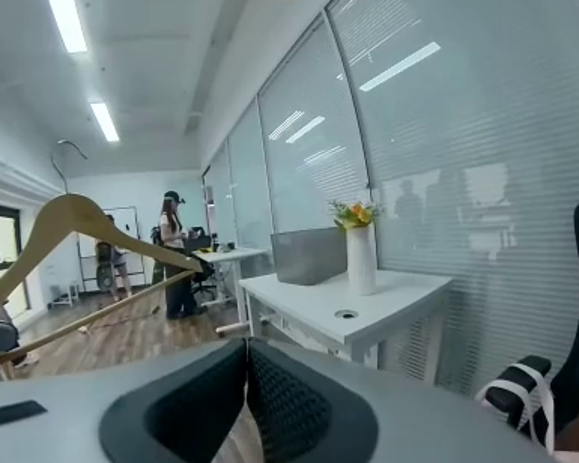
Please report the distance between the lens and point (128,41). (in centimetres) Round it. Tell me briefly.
Seen from the camera, point (128,41) lies at a depth of 184 cm.
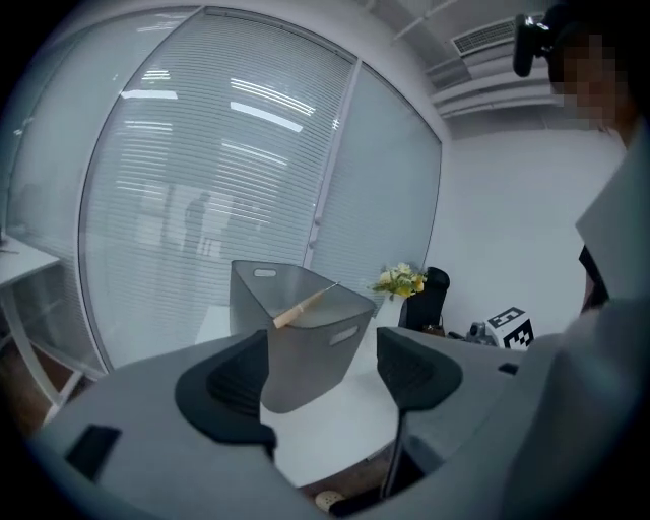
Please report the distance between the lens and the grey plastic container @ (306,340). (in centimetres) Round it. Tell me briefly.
Seen from the camera, the grey plastic container @ (306,340) lies at a depth of 19 cm.
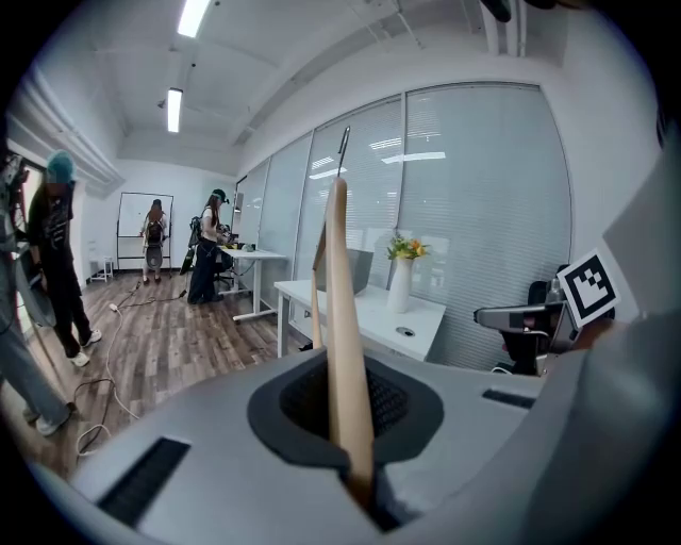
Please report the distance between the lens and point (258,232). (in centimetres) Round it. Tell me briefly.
Seen from the camera, point (258,232) lies at a depth of 248 cm.
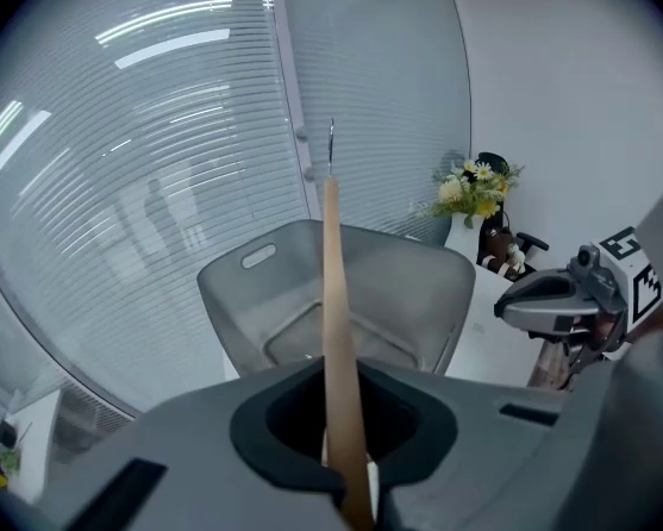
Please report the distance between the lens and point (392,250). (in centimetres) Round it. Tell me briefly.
Seen from the camera, point (392,250) lies at a depth of 27 cm.
